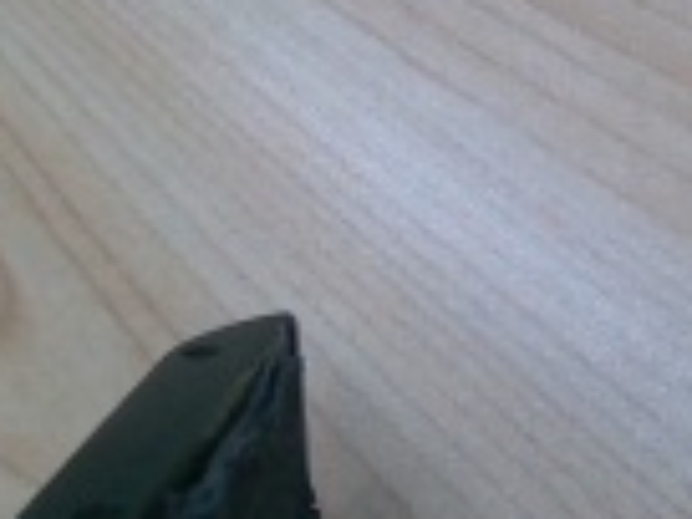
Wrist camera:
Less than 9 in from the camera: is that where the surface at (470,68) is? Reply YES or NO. YES.
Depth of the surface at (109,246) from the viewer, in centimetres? 13.0
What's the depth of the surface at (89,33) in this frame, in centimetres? 14.8
